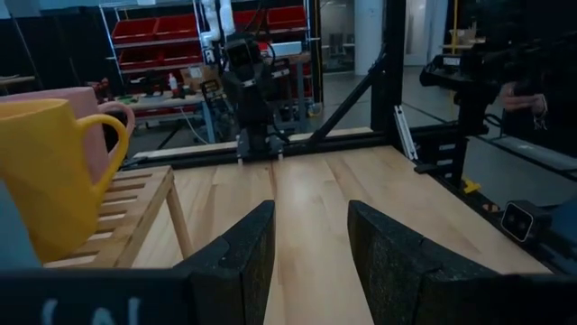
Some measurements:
(1) so is the yellow-dotted mug at column 57, row 197 left of the tool tip or what
Solution: Yep
(2) Given the gripper's current pointing direction, how far ahead of the fingertips is the pink mug at column 81, row 96? Answer in cm.
Solution: 16.7 centimetres
(3) The pink mug at column 81, row 96: left or right of the hand?
Solution: Left
